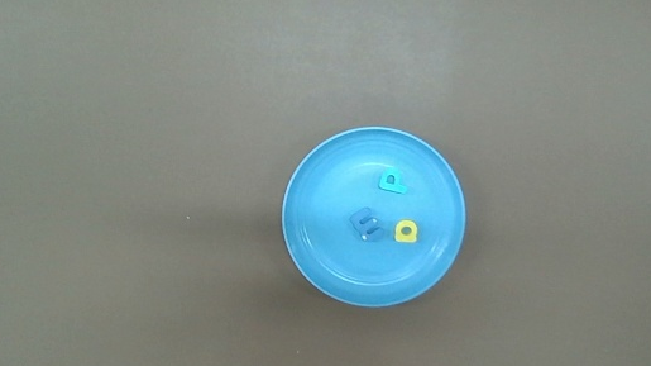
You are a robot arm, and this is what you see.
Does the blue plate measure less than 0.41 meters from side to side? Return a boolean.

true

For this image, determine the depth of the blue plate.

roughly 0.549 meters

